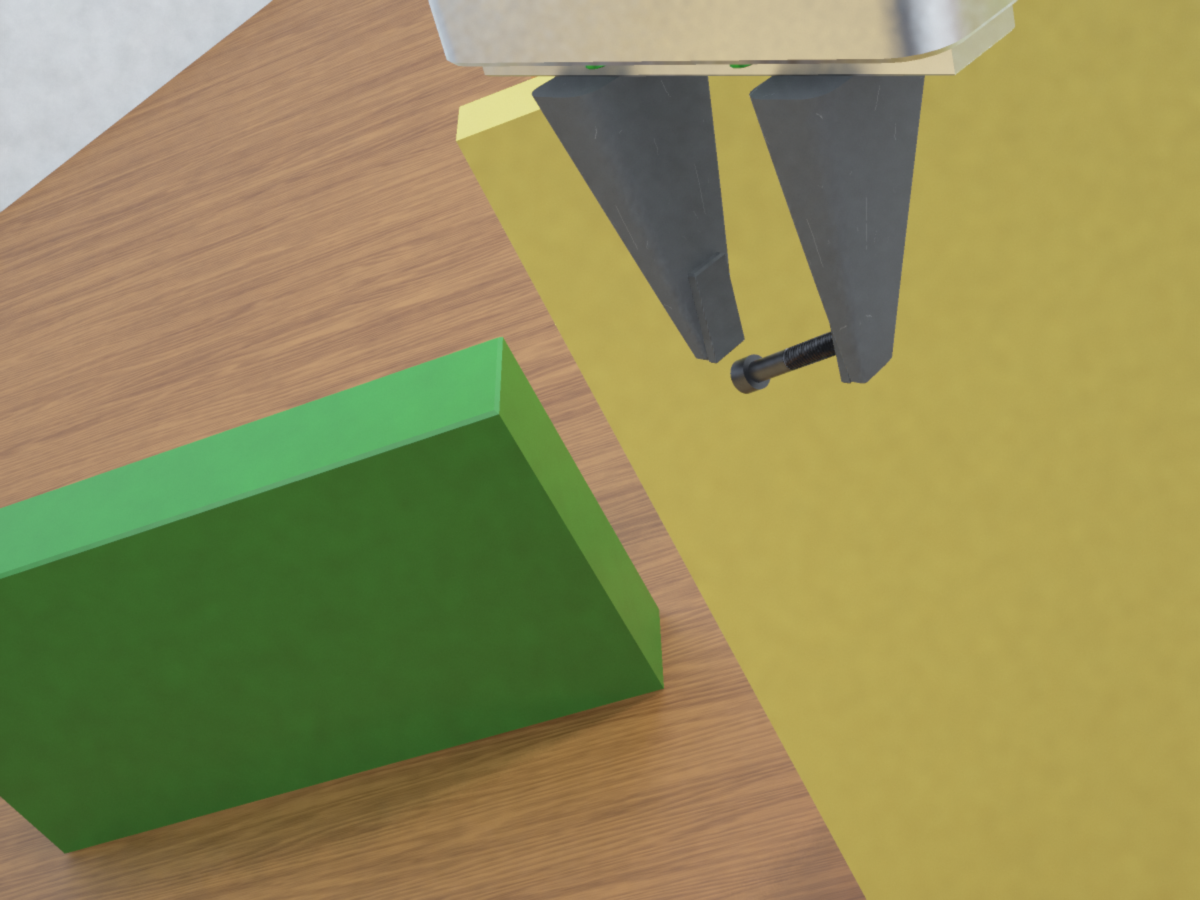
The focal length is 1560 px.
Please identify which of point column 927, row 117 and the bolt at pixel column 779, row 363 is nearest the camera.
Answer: The nearer one is the bolt at pixel column 779, row 363.
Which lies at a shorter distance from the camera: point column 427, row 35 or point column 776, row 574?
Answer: Point column 776, row 574 is in front.
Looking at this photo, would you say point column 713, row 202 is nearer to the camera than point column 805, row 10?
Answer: No.
